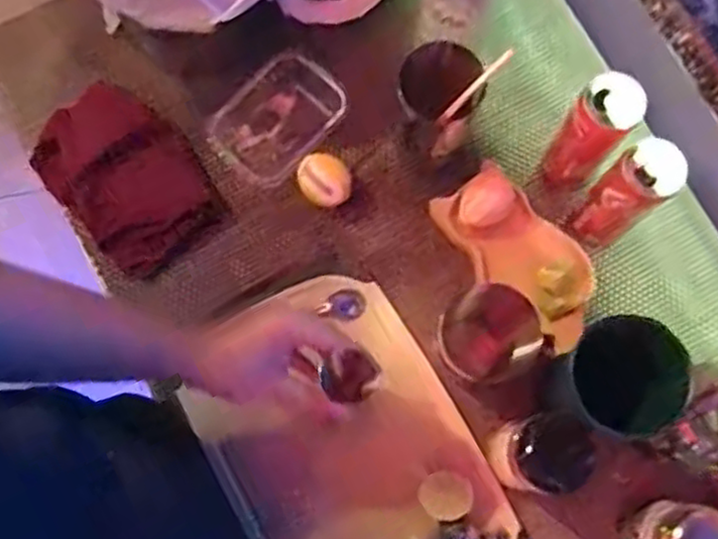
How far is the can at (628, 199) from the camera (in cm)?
69.5
